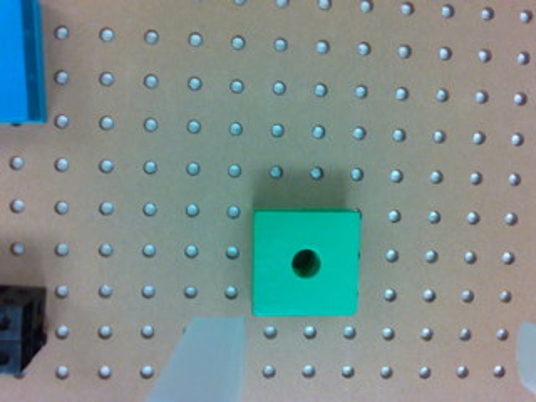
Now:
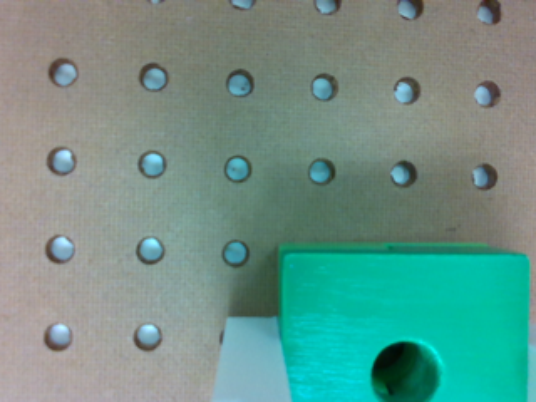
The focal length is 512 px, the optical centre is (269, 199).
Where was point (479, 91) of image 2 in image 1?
[356, 131]
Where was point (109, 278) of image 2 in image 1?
[173, 223]
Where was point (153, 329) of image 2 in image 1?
[193, 248]
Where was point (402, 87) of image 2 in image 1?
[317, 129]
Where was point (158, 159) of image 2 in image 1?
[195, 166]
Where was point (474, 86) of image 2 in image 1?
[353, 129]
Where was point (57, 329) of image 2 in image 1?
[148, 247]
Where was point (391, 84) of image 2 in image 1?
[310, 128]
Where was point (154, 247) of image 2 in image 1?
[194, 208]
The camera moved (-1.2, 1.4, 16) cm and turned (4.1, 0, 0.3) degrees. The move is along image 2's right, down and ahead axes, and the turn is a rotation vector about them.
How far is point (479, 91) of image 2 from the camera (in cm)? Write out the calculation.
In image 1: (356, 131)
Lens distortion: small
With the camera's turn undone = (356, 131) rotated by (-4.1, 0, -0.3) degrees = (355, 168)
Shift in x = 355 - 479 = -124 px
Pixels from centre = 355 - 269 = 86 px
Depth = (focal length * move right - pixels from centre * move ahead) / shift = (512 * (-1.2) - 86 * 16) / (-124) = (-614.4 - 1376) / (-124) = -1990.4 / (-124) = 16.1 cm
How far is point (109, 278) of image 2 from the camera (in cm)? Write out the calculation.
In image 1: (173, 223)
Lens distortion: small
With the camera's turn undone = (173, 223) rotated by (-4.1, 0, -0.3) degrees = (173, 260)
Shift in x = 173 - 109 = 64 px
Pixels from centre = 173 - 269 = -96 px
Depth = (focal length * move right - pixels from centre * move ahead) / shift = (512 * (-1.2) - (-96) * 16) / 64 = (-614.4 - (-1536)) / 64 = 921.6 / 64 = 14.4 cm
